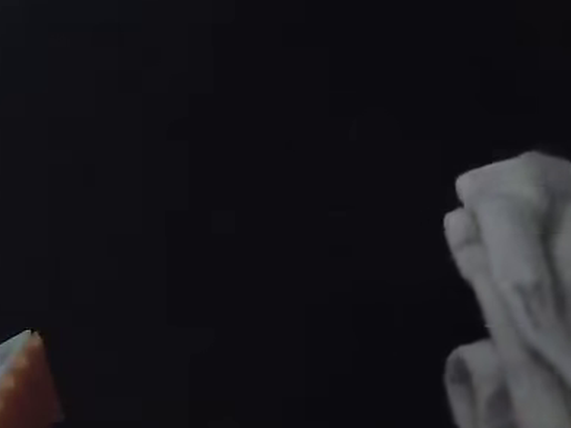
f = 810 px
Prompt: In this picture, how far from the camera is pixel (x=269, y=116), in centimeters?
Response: About 25.5 cm.

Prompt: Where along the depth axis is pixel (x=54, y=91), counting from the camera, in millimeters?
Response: About 255 mm.

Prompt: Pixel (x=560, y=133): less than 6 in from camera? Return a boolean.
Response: False

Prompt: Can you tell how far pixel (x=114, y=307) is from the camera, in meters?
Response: About 0.220 m.

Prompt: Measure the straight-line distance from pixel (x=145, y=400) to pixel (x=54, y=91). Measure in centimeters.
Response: About 10.9 cm.

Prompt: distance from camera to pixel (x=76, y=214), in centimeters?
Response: About 23.4 cm.

